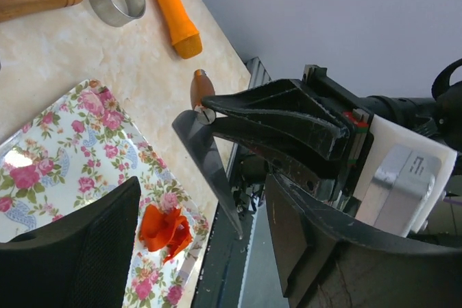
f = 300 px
Question: How far past the fingertips, in the pointing direction, is the wooden rolling pin near (9, 3) (cm)? Leave out the unit.
Answer: 20.0

Question: To center the gripper on the wooden rolling pin near (9, 3), go left or right?
Answer: left

